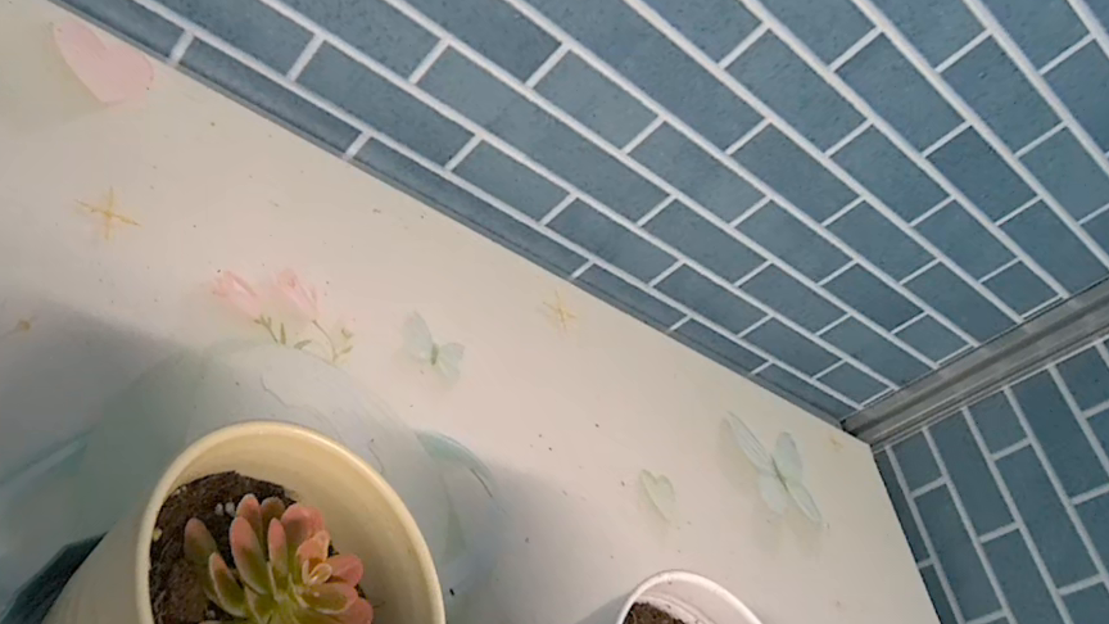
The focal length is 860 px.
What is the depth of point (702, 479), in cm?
64.9
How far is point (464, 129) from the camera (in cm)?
57.5
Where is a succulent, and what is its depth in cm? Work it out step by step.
Pixel: (289, 600)
Edge pixels: (224, 614), (370, 605)
Size in pixels = √((370 − 224)² + (614 − 605)²) = 146 px
True size ≈ 4.4 cm
Distance = focal length × true size / size in pixels = 860 × 4.4 / 146 = 25.9 cm
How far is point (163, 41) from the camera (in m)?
0.517
